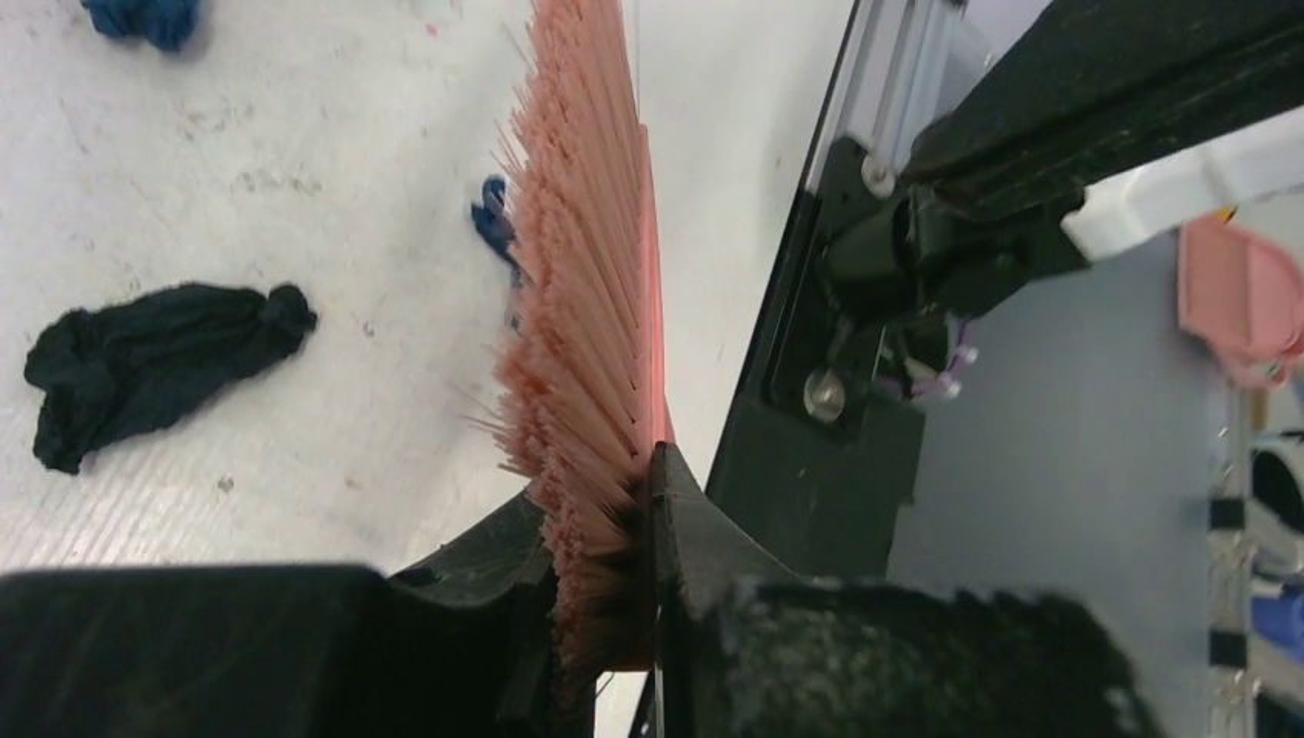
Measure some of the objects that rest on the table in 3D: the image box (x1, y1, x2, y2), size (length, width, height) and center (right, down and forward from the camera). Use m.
- black cloth: [25, 283, 317, 475]; [0.088, 0.046, 0.028]; [-0.166, -0.007, 0.227] m

